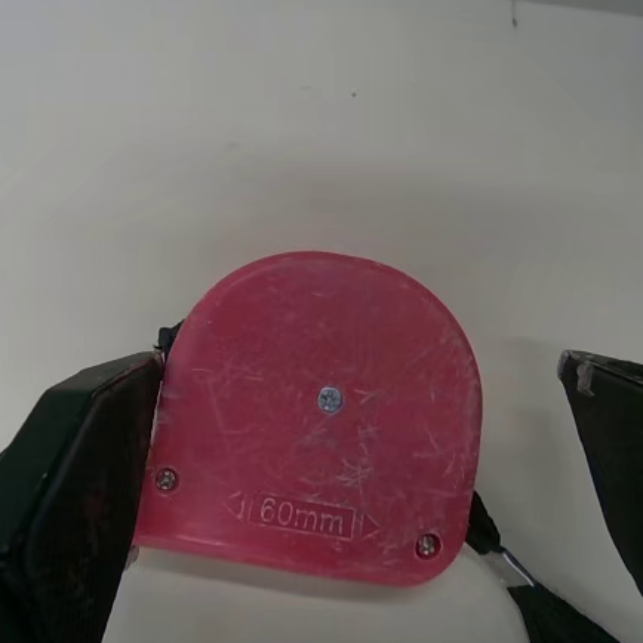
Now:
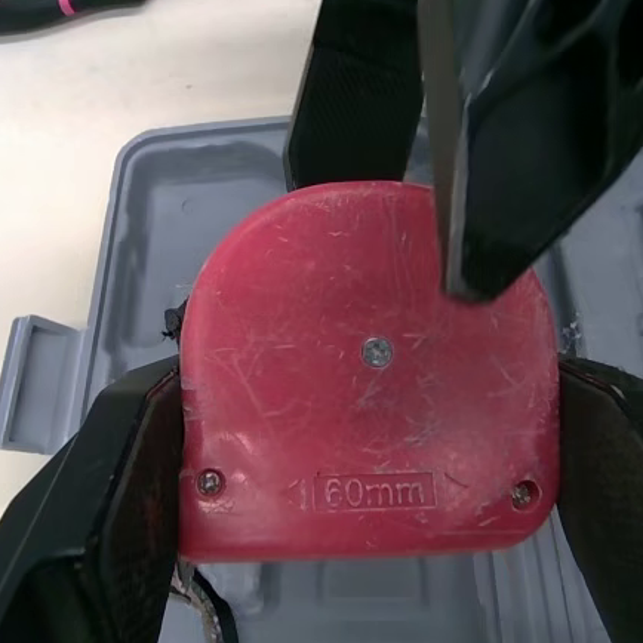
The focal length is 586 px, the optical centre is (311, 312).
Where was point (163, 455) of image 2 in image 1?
on the gripper
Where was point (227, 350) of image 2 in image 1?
moved
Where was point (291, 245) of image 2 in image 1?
moved
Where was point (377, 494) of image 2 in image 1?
moved
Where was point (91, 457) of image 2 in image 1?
on the gripper
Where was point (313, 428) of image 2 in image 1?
moved
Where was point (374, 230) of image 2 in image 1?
moved
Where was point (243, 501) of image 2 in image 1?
moved
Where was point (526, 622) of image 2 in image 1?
out of view
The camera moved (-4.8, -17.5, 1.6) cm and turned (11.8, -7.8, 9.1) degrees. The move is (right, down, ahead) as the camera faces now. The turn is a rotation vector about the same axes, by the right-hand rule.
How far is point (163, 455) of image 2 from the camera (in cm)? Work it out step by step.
Match in image 1: it moves with the camera, so can't triangulate
Estimated depth ≈ 8.0 cm
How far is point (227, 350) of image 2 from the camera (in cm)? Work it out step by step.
Match in image 1: it moved, so can't triangulate
Estimated depth ≈ 8.6 cm
